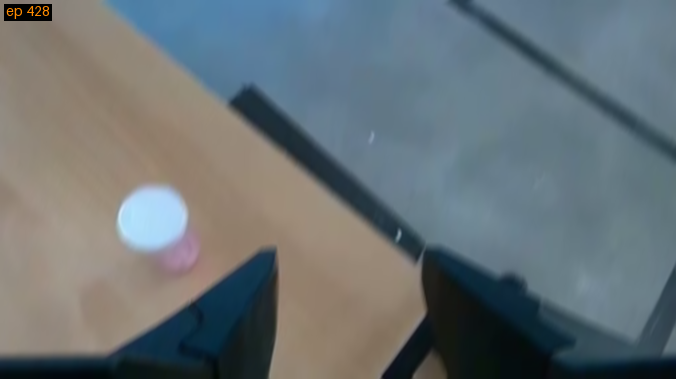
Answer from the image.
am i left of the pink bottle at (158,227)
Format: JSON {"answer": false}
